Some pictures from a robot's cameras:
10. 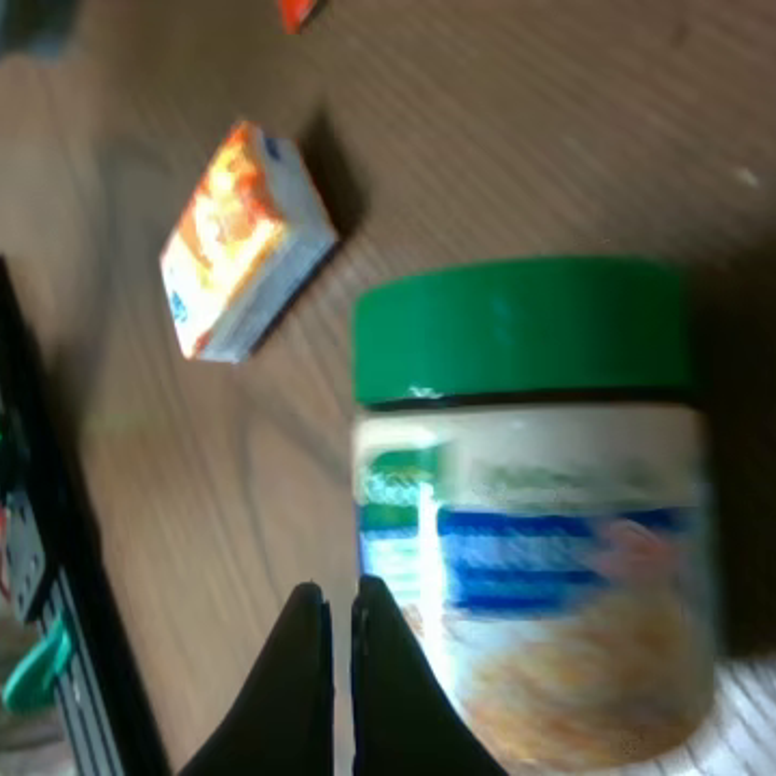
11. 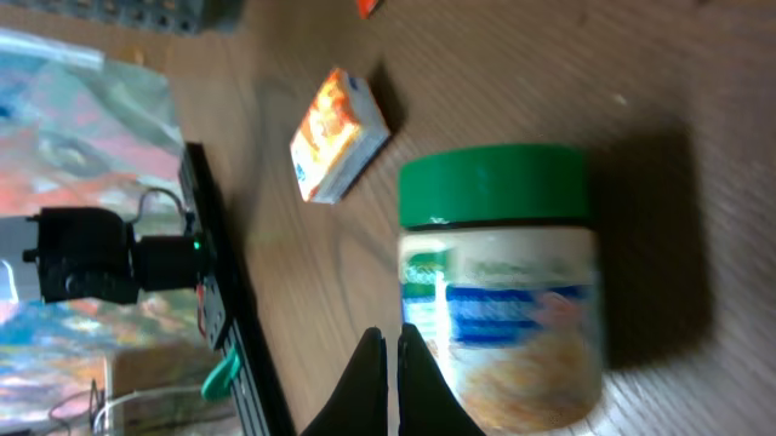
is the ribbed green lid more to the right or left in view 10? Right
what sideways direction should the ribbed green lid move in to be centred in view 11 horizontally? Left
